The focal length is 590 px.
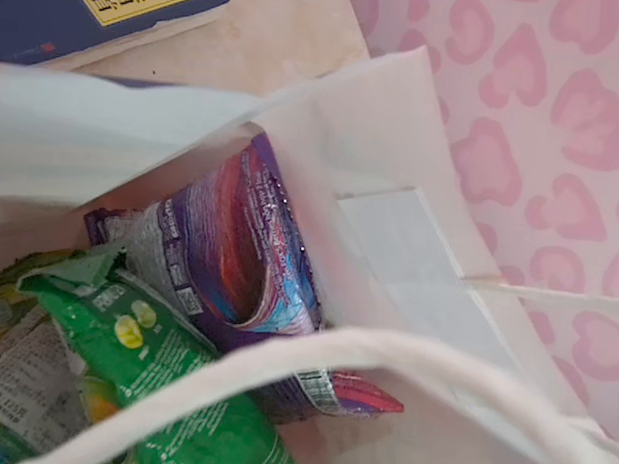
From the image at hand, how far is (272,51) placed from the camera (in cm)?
52.3

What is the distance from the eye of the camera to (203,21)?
47.5 centimetres

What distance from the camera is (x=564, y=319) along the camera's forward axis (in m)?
0.59

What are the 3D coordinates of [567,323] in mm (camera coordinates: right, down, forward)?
(273, 90, 593)

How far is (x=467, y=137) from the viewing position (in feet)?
2.02

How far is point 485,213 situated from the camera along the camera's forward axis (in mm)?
627

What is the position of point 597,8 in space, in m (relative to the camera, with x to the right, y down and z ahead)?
(0.248, -0.179, 0.486)

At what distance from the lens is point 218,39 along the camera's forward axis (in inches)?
19.35

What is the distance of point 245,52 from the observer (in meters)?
0.51

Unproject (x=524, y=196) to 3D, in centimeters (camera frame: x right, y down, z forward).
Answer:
(22.3, -3.4, 58.7)

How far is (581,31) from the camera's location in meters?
0.50

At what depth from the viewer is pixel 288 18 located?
54.2cm
